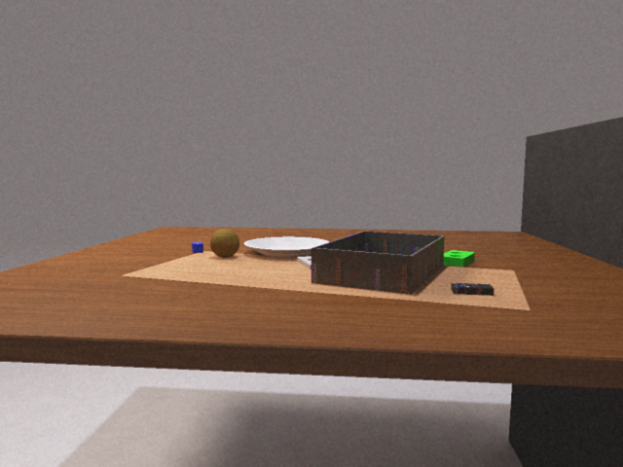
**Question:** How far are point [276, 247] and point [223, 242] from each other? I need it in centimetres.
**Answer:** 15.3cm.

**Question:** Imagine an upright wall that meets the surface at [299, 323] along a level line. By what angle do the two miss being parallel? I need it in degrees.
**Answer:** 90°.

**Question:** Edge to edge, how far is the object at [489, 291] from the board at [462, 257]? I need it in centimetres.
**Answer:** 17.8cm.

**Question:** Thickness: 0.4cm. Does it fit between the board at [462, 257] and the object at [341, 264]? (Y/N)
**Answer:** Y.

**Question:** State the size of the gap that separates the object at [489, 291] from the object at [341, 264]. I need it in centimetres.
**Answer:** 4.5cm.

